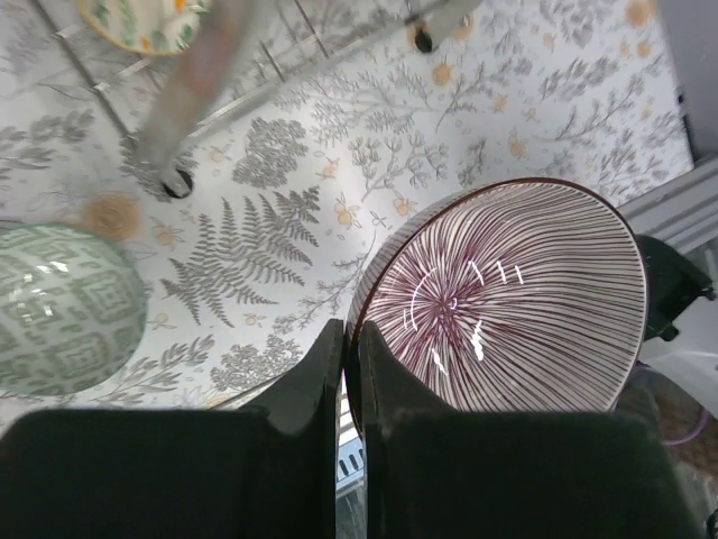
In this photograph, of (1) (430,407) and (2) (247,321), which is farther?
(2) (247,321)

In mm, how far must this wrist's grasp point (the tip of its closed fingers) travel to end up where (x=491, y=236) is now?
65

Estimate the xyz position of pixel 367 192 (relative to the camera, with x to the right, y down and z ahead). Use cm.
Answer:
(0.6, -7.8, 40.8)

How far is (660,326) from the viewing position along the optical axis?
0.314 m

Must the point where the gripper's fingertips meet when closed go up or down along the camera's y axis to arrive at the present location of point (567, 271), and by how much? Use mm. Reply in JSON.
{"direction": "up", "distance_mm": 20}

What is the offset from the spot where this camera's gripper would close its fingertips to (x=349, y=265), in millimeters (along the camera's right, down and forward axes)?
(-7, -28, 260)

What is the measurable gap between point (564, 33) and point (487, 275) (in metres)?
0.410

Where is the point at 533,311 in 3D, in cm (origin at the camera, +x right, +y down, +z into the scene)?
(7.0, 1.5, 17.7)

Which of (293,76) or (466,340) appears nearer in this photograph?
(466,340)

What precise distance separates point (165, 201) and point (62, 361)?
0.146 m

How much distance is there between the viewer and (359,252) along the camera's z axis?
41.1 cm

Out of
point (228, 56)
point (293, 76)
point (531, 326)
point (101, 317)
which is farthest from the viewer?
point (293, 76)

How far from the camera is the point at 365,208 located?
409mm

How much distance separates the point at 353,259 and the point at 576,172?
0.875 ft

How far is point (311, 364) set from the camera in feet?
0.337

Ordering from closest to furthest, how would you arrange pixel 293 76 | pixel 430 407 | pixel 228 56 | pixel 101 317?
pixel 430 407 → pixel 228 56 → pixel 101 317 → pixel 293 76

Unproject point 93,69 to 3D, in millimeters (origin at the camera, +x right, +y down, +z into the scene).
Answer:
(-210, -162, 338)

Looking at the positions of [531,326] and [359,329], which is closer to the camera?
[359,329]

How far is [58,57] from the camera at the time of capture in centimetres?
33.1

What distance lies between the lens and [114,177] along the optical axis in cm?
34.9

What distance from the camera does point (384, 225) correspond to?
1.364 feet

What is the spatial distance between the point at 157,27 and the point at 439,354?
0.986 ft

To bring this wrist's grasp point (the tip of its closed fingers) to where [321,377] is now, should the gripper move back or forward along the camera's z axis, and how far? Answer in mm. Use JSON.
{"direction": "back", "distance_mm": 55}

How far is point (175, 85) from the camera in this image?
0.594ft

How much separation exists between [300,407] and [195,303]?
1.066ft

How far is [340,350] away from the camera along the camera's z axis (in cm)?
11.5
